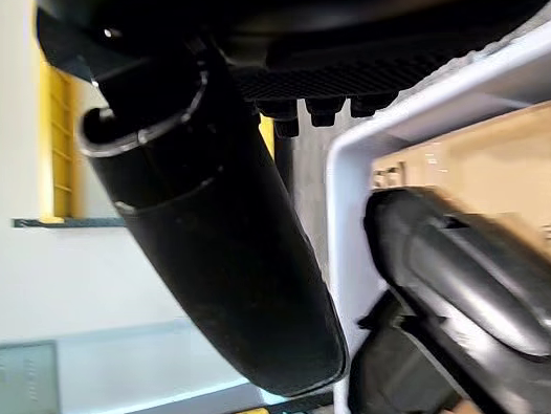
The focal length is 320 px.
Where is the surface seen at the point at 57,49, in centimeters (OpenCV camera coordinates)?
(-3.9, -2.8, 5.8)

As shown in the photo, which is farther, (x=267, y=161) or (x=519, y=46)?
(x=519, y=46)

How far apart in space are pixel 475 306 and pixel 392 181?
0.195 meters

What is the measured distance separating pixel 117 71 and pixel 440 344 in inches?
13.70

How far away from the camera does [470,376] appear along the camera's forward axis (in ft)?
0.885

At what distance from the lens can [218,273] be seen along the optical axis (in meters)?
0.069

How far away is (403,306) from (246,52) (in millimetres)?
363

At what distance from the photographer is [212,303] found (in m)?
0.074

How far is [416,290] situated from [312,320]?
0.292m

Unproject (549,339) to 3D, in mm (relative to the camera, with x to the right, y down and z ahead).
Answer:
(198, 95, 217)

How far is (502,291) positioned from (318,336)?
23.9cm

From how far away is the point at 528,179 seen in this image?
0.840 feet

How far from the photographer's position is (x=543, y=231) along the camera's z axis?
0.809 feet

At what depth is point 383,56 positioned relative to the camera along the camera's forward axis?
0.211 ft

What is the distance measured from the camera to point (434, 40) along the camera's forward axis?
0.194 ft

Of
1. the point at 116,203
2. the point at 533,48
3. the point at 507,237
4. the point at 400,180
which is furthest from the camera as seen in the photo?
the point at 400,180

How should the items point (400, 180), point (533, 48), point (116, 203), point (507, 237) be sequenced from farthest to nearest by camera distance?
1. point (400, 180)
2. point (507, 237)
3. point (533, 48)
4. point (116, 203)

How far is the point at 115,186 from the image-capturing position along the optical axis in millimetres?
59

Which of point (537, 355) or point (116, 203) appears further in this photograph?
point (537, 355)

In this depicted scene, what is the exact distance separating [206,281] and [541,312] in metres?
0.268

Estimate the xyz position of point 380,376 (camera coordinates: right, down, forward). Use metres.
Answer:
(0.139, 0.223, 0.407)

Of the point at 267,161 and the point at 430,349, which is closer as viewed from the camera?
the point at 267,161

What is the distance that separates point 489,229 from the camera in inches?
11.06
